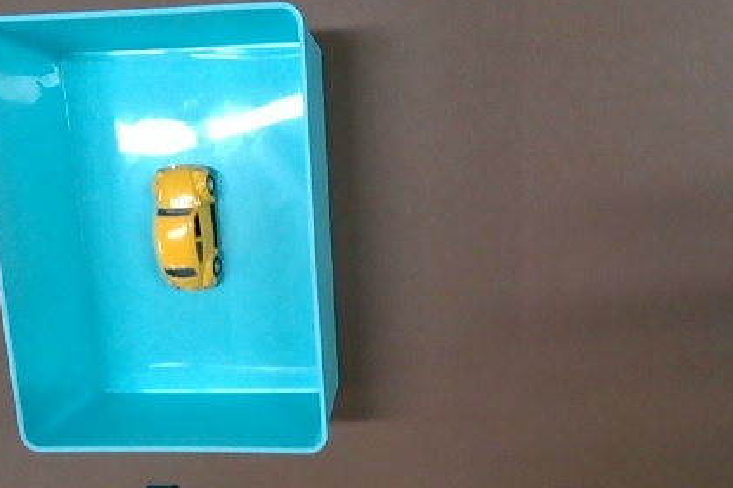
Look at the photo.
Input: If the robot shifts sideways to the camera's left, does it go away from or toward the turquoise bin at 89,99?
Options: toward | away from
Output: toward
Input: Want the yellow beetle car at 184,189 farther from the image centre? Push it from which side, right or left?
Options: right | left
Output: right
